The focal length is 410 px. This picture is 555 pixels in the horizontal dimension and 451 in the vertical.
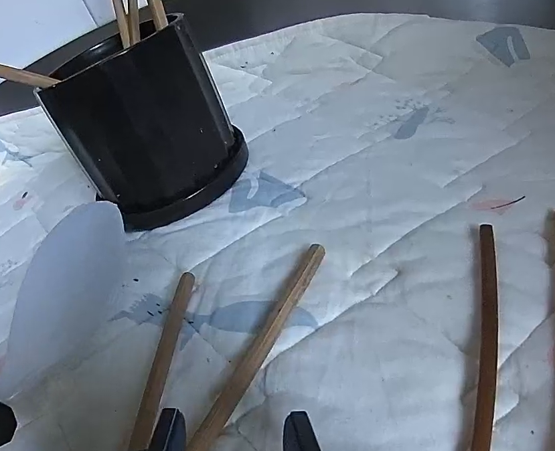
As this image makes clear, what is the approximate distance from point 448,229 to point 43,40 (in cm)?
43.9

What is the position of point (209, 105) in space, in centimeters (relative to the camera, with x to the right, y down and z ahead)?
(-4.0, -7.6, 24.6)

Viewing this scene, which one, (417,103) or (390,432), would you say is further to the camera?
(417,103)

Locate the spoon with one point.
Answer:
[68,292]

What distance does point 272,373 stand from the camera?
0.153 metres

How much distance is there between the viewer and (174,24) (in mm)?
209

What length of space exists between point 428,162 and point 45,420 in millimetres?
250

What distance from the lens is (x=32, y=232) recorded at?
30.3 centimetres

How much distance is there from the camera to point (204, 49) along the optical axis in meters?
0.369

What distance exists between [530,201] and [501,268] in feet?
0.176

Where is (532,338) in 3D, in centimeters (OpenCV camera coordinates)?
(10.1, 3.8, 13.4)

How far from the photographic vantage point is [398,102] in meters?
0.294

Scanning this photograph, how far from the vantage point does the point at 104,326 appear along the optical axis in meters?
0.197

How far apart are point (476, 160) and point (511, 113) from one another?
72 mm

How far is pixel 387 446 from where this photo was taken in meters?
0.119

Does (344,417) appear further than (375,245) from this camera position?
No

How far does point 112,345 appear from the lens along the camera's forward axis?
7.30 inches

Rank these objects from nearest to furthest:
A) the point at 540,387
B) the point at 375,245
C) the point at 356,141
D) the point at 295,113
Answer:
the point at 540,387, the point at 375,245, the point at 356,141, the point at 295,113
